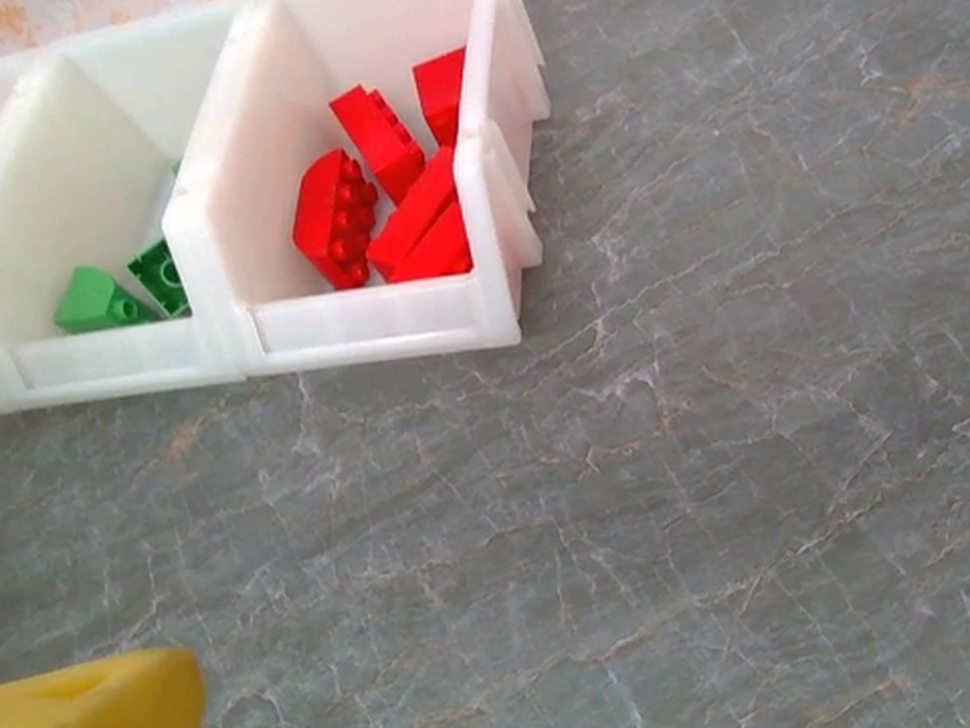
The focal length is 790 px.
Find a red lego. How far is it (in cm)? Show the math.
Location: (338, 201)
Edges: (295, 214), (372, 222)
Size in the image = sqrt((372 - 295)^2 + (222 - 214)^2) = 77 px
Physical size ≈ 3.3 cm
Distance = focal length * physical size / size in the image = 790 * 3.3 / 77 = 33.9 cm
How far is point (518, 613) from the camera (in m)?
0.276
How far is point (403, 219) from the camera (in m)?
0.331
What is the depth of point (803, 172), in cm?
33.5
